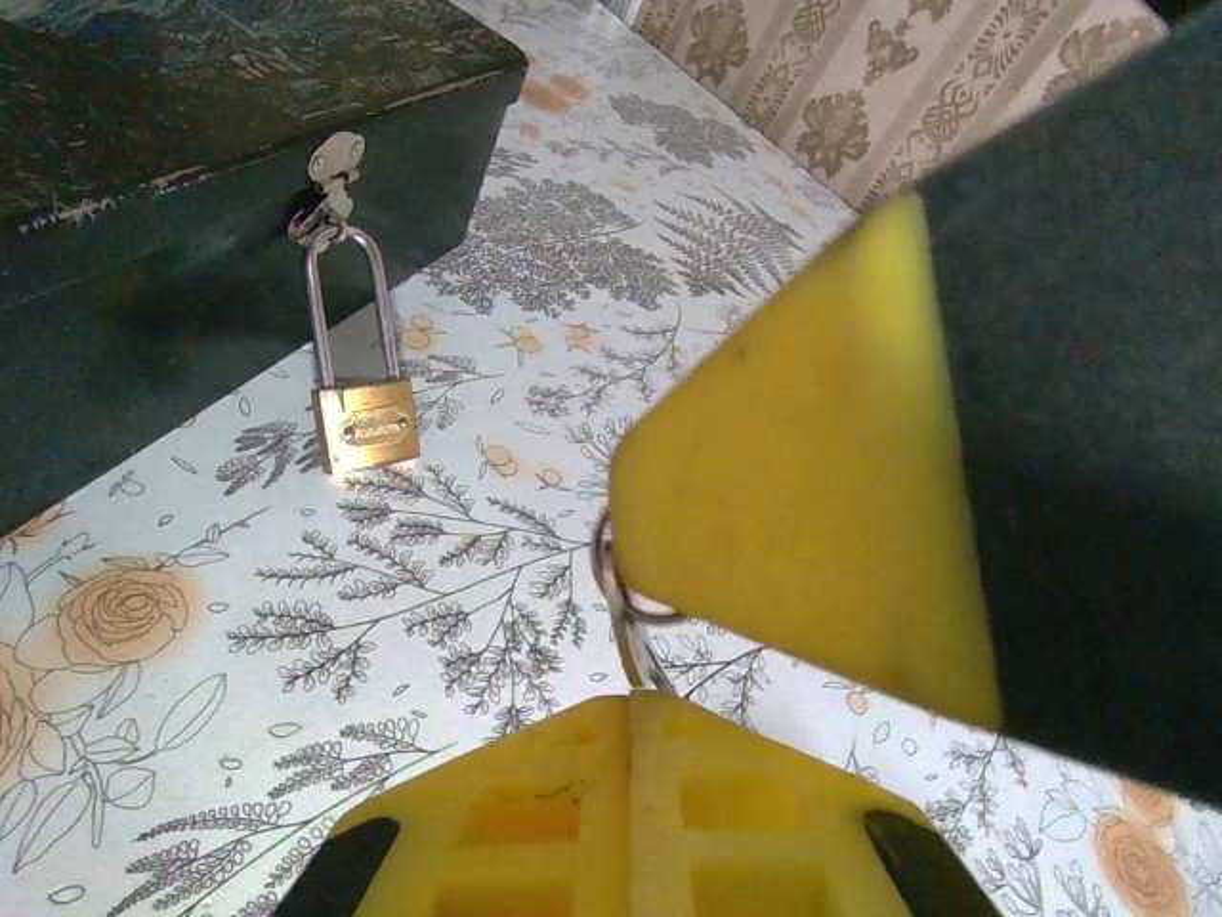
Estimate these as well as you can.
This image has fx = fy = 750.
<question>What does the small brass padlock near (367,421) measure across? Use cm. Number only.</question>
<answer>2.5</answer>
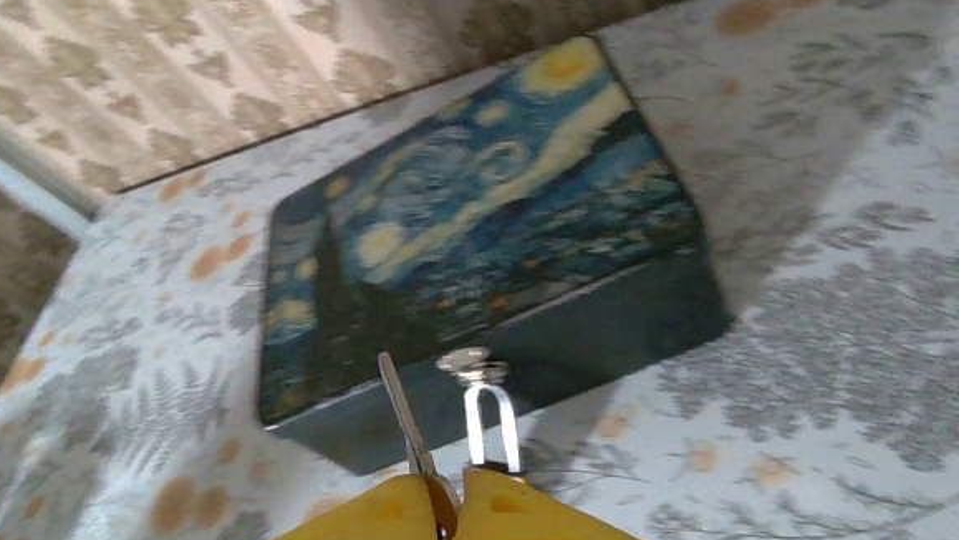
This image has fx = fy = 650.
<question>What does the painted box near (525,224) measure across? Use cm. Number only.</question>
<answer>23.8</answer>
